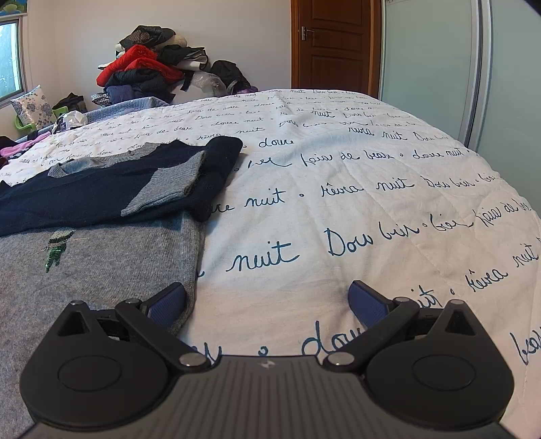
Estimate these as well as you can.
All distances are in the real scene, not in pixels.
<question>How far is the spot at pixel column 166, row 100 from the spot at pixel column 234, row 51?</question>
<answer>Measured point to point, the spot at pixel column 166, row 100 and the spot at pixel column 234, row 51 are 88.4 cm apart.</answer>
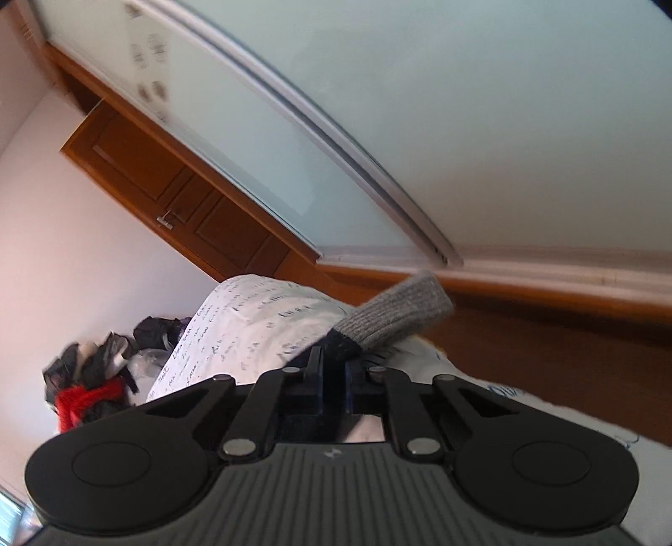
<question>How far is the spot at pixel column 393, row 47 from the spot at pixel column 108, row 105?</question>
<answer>Measured point to point, the spot at pixel column 393, row 47 and the spot at pixel column 108, row 105 are 266.4 cm apart.</answer>
